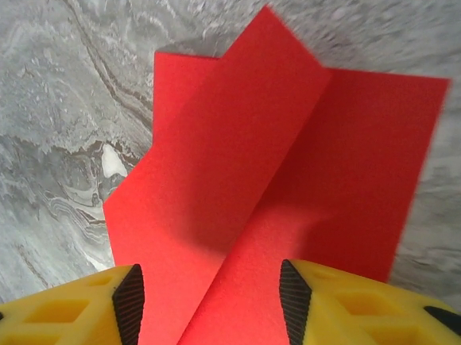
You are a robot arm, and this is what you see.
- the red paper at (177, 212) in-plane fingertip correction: left: 1.1 cm; up: 0.9 cm
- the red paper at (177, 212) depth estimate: 10.8 cm
